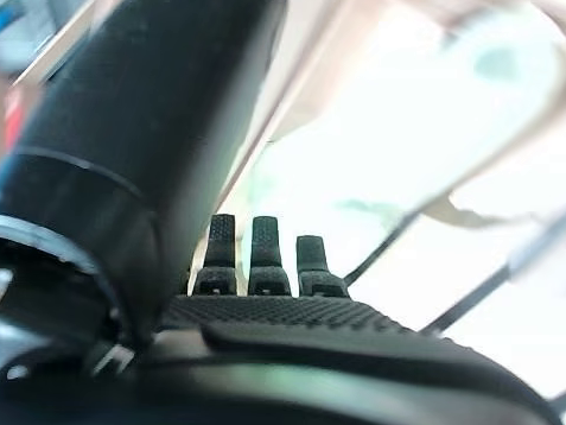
What depth would a depth sensor at the camera report for point column 205, row 83?
a. 0.068 m
b. 0.036 m
a
Determine the additional camera distance of point column 512, row 182 over point column 177, row 62.
a. 0.216 m
b. 0.150 m
a
Tell me the distance between the camera and point column 132, row 54.
a. 0.279 m
b. 0.591 m
c. 0.062 m
d. 0.132 m
c
Between point column 37, row 287 and point column 205, row 83, how far is it?
a. 0.022 m
b. 0.005 m
c. 0.010 m
d. 0.046 m
d
Between point column 510, row 182 and point column 37, row 287, which is at greater depth?
a. point column 37, row 287
b. point column 510, row 182
b
distance from camera to point column 451, row 230?
a. 0.309 m
b. 0.597 m
a
How much is the distance from point column 177, row 62 to point column 451, row 230?
a. 0.461 m
b. 0.290 m
b
